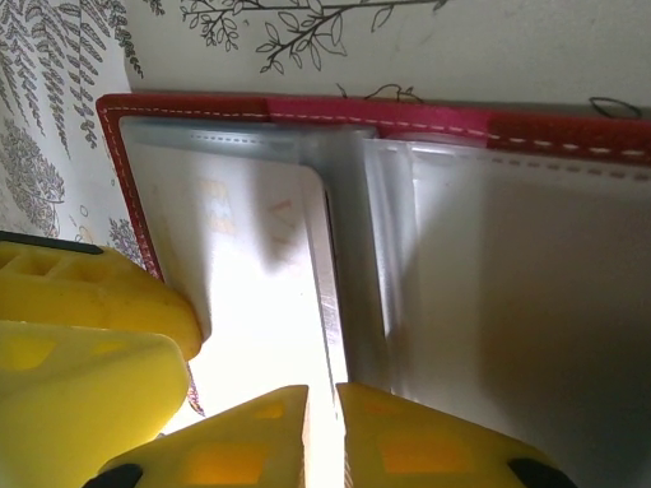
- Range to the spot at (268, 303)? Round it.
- The camera is 4 inches from the spot at (268, 303).
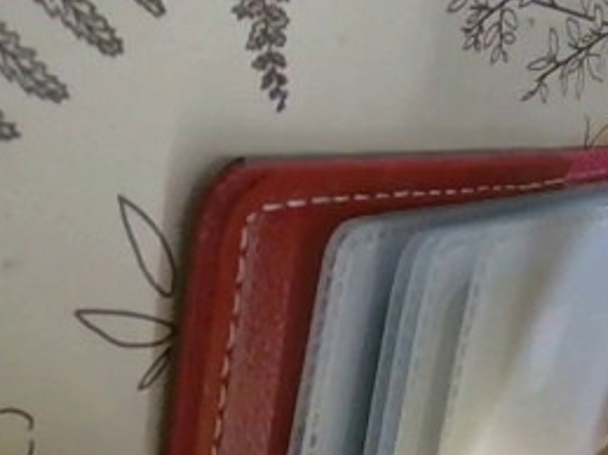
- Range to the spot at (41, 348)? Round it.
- The camera is 3 inches from the spot at (41, 348).
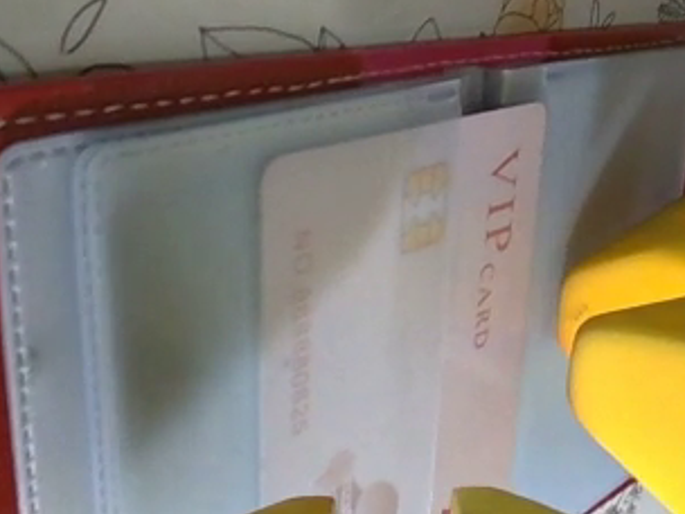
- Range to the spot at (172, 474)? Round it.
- The camera is 4 inches from the spot at (172, 474).
